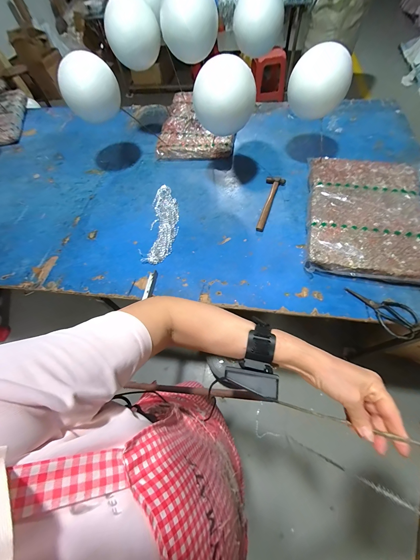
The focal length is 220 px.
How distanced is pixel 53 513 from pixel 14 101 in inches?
94.26

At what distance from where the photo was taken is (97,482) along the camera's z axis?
156mm

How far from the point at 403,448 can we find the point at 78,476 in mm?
321

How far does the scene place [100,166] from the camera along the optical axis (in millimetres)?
1116

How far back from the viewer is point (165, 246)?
0.786 metres

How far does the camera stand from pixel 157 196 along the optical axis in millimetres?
932

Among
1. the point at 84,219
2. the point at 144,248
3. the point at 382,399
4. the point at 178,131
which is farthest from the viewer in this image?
the point at 178,131

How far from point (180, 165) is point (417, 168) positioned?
3.103 feet

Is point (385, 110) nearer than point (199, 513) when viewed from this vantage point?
No

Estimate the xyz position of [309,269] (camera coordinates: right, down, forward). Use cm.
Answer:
(30.2, -3.2, 67.3)

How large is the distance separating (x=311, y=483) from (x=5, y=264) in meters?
1.585

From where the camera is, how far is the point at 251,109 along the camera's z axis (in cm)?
72.7

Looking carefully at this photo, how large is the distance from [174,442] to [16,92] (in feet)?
7.991

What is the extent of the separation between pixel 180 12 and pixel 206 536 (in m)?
1.247

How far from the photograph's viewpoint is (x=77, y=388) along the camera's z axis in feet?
0.592

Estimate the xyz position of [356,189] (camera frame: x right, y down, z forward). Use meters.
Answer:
(0.526, -0.325, 0.794)

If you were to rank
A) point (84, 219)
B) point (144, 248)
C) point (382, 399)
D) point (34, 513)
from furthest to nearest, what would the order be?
point (84, 219), point (144, 248), point (382, 399), point (34, 513)

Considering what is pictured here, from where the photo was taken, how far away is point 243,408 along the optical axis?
1.145 m

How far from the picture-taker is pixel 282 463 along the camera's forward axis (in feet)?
3.457

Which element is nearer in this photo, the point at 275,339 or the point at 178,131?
the point at 275,339

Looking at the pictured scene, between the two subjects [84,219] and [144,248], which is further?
[84,219]

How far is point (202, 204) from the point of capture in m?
0.881

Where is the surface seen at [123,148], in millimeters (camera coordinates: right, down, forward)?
(-450, -689, 1156)
